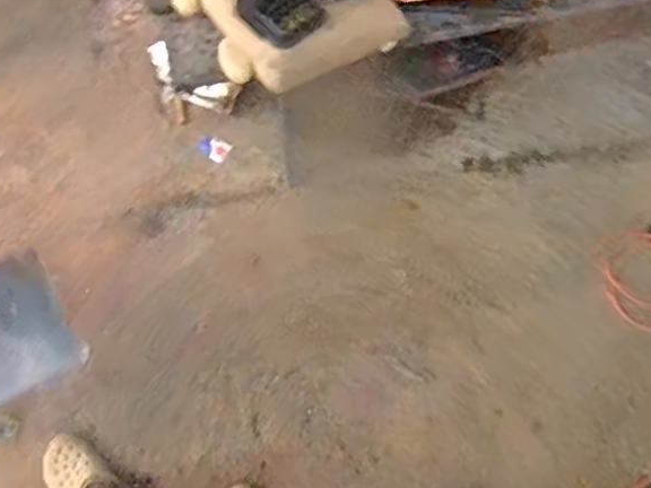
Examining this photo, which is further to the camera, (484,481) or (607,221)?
(607,221)

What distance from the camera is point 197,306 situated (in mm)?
1596

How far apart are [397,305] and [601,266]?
0.587 metres

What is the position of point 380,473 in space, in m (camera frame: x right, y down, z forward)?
(0.112, 0.494, 1.456)

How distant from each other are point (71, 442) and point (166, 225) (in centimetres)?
56.9

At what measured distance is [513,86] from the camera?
5.823 feet

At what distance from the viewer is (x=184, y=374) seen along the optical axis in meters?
1.556

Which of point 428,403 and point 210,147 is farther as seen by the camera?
point 210,147

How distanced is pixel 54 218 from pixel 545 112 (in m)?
1.335

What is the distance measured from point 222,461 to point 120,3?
51.90 inches

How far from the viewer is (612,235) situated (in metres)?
1.761

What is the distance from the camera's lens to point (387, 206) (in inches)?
64.19

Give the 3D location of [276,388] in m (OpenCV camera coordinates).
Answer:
(-0.118, 0.332, 1.524)

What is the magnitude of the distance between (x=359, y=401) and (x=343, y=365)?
8.6 centimetres

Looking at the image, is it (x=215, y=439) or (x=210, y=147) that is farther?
(x=210, y=147)

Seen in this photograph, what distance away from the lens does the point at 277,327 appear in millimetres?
1556

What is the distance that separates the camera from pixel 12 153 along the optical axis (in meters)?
1.695

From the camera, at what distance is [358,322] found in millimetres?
1525

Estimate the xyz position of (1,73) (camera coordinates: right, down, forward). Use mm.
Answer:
(-924, -485, 1745)

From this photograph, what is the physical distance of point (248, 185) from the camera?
1.689m

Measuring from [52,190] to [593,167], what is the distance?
143.4cm
